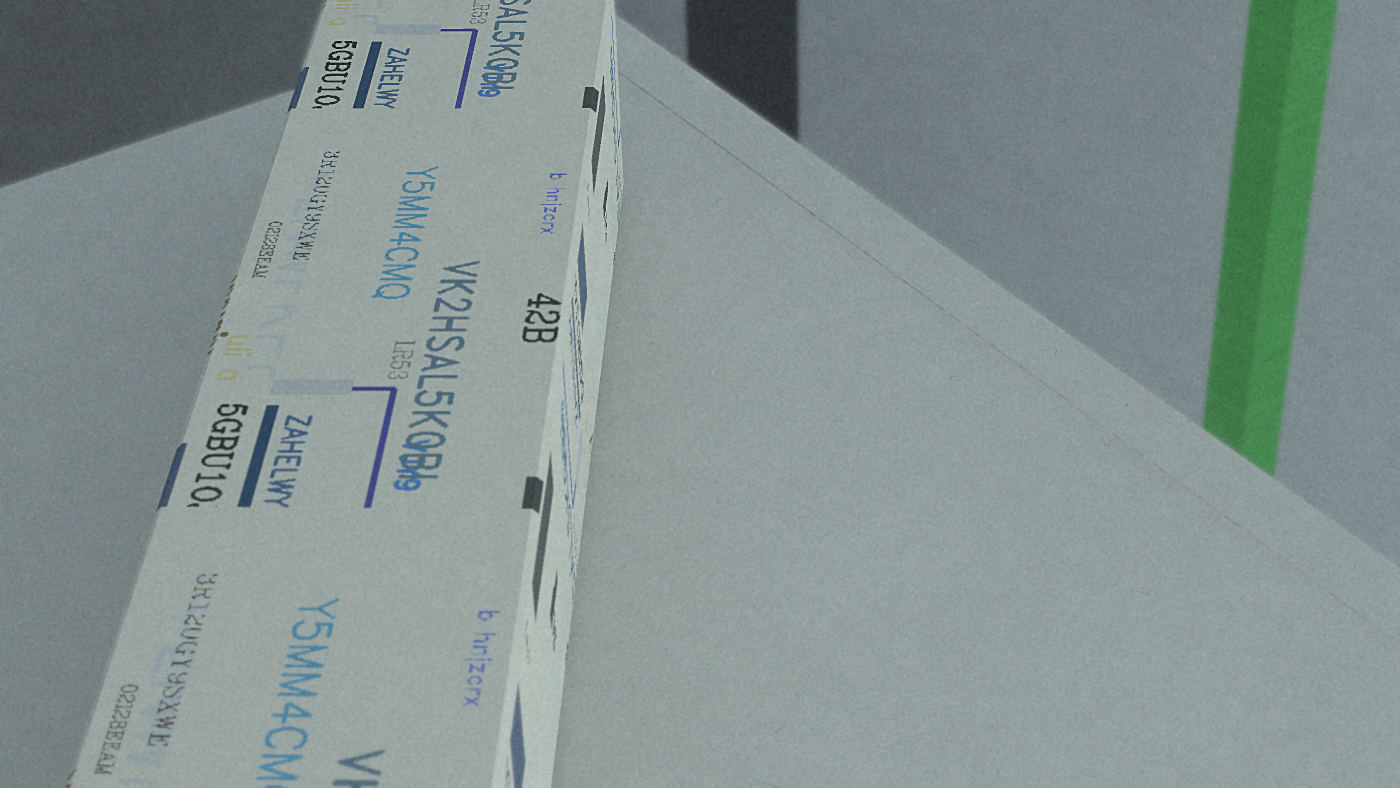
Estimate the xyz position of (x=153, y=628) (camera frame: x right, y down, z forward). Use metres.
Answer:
(-0.060, 0.026, 0.287)

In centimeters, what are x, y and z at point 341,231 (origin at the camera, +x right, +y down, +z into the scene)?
(-4.8, -2.2, 35.1)

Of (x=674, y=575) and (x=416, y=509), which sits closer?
(x=416, y=509)

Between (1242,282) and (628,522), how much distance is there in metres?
1.65

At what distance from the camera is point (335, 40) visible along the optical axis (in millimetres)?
394

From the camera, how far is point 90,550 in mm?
357

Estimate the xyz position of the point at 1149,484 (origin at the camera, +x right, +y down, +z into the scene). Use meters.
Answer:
(0.062, 0.013, 0.362)

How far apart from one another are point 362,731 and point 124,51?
264.1cm

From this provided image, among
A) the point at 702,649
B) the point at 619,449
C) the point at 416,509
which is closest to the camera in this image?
the point at 416,509

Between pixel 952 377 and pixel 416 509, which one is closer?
pixel 416 509

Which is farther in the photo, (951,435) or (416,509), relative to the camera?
(951,435)

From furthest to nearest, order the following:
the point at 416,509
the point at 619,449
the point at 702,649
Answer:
the point at 619,449
the point at 702,649
the point at 416,509

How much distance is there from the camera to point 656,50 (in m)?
0.46

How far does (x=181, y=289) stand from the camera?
0.41 metres

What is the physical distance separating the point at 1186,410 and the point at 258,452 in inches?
78.68

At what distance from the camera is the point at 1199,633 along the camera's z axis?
0.34m

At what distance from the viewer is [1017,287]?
7.912 ft

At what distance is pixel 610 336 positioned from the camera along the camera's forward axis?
0.39 meters

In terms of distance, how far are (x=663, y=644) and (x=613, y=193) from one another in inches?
3.72

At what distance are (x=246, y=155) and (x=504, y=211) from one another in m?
0.10

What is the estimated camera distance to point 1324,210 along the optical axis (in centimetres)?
250.4

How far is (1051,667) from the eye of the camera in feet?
1.09

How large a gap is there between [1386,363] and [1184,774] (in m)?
2.06
